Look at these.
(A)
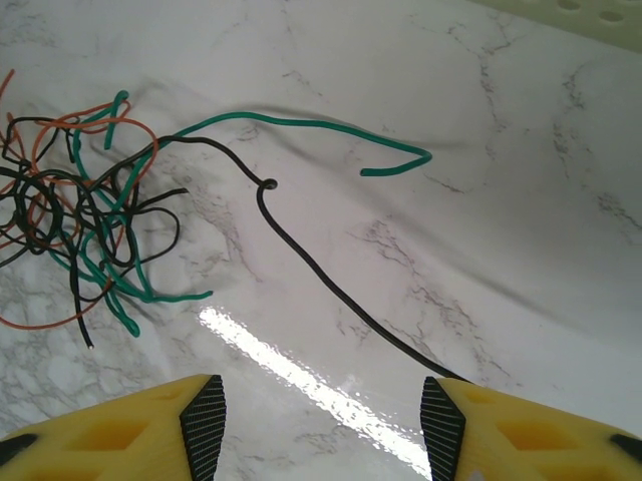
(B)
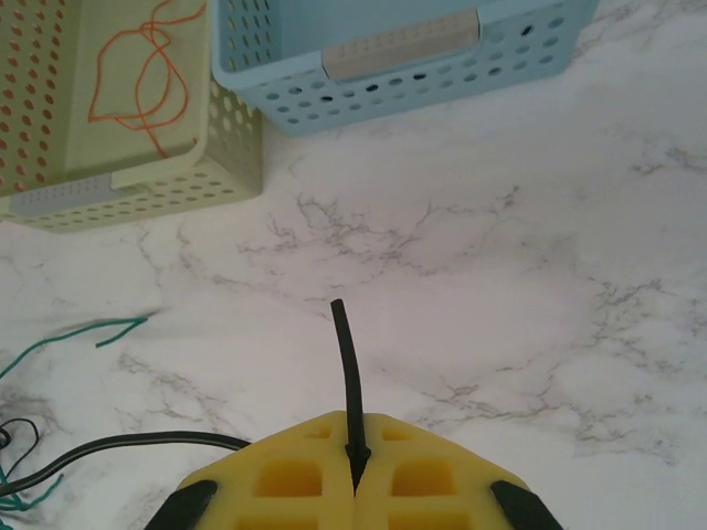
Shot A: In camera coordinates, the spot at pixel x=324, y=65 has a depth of 196 mm.
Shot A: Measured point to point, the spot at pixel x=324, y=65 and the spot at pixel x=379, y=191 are 69 mm apart.
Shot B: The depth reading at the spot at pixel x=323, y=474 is 68 mm.
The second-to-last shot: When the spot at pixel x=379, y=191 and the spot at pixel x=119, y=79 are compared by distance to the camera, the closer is the spot at pixel x=379, y=191.
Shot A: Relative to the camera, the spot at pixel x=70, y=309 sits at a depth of 251 mm.
